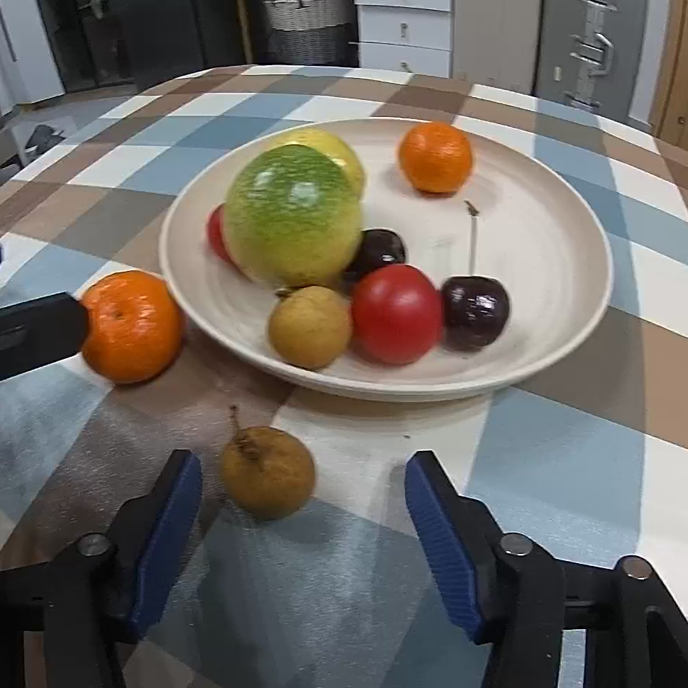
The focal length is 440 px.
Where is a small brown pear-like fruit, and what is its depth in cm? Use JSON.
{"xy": [267, 466], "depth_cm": 10.9}
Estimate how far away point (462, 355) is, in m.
0.15
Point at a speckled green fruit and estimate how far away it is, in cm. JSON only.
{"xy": [290, 216], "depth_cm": 12.8}
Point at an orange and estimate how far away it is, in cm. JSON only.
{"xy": [132, 341], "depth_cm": 14.0}
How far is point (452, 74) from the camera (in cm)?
124.4
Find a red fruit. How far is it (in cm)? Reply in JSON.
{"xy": [396, 306], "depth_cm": 13.1}
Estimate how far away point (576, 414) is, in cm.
13.3
